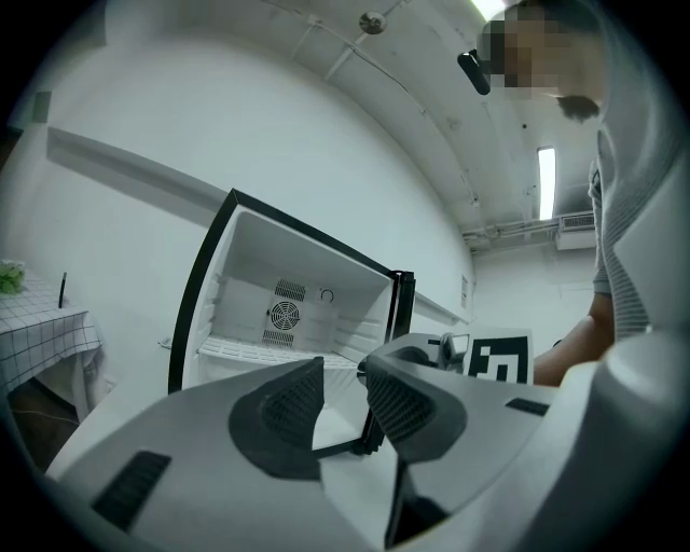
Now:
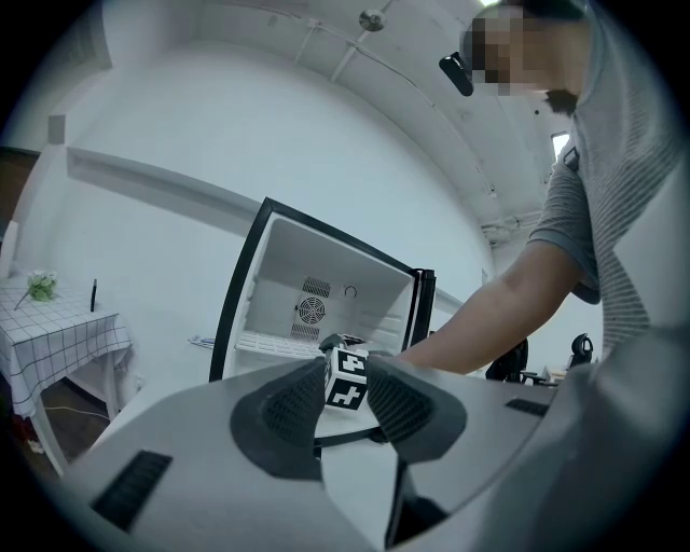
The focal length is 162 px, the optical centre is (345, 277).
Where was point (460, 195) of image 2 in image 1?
[443, 203]
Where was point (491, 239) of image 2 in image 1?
[471, 247]
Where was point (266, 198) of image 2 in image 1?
[233, 190]
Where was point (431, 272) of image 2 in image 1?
[411, 274]
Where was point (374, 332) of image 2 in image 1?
[351, 338]
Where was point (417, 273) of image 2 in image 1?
[396, 275]
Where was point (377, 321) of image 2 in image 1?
[355, 326]
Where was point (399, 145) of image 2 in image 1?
[385, 149]
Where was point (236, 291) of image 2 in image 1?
[194, 291]
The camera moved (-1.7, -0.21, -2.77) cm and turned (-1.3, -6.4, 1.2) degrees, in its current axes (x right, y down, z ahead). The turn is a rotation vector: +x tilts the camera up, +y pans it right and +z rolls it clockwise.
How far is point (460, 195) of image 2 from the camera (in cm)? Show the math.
Same point in image 1: (443, 203)
Lens distortion: too large to triangulate
Depth ≈ 206.8 cm
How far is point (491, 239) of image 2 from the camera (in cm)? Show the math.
Same point in image 1: (471, 247)
Lens distortion: too large to triangulate
Depth ≈ 268.9 cm
